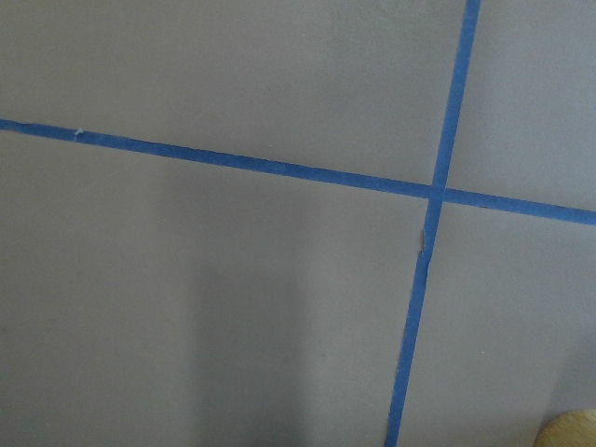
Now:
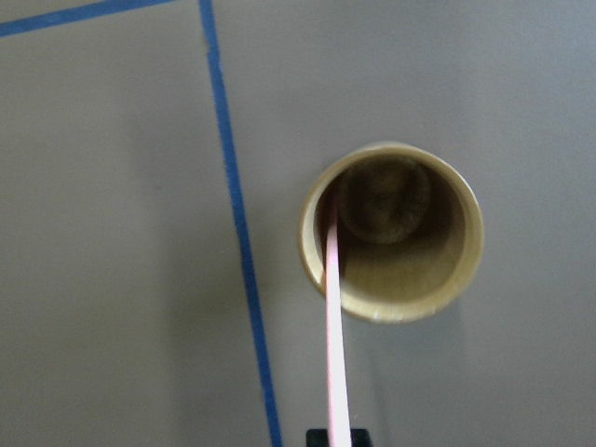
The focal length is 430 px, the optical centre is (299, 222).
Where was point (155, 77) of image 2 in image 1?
[359, 255]
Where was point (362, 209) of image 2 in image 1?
out of view
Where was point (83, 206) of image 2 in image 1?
[240, 347]
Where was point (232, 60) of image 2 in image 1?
[441, 266]
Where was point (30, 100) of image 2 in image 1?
[224, 231]
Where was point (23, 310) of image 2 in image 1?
[135, 426]
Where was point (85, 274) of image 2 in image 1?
[216, 412]
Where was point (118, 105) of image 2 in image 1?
[313, 267]
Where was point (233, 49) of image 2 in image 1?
[446, 258]
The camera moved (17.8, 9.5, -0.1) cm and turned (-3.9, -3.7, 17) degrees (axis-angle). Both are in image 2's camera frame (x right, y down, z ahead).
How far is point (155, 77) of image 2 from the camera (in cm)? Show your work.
In image 1: (359, 255)
Lens distortion: small
Corrected for the turn = (359, 255) rotated by (3.9, 3.7, -17) degrees = (390, 203)
Parallax in x = 390 - 155 = 235 px
Pixels from centre = 390 - 299 = 91 px
Depth = (focal length × move right - pixels from centre × move ahead) / parallax = (430 × 17.8 - 91 × (-0.1)) / 235 = (7654 - (-9.1)) / 235 = 7663.1 / 235 = 32.6 cm
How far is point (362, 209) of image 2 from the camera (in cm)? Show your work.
In image 1: out of view, so can't triangulate
Depth by eye ≈ 30.5 cm
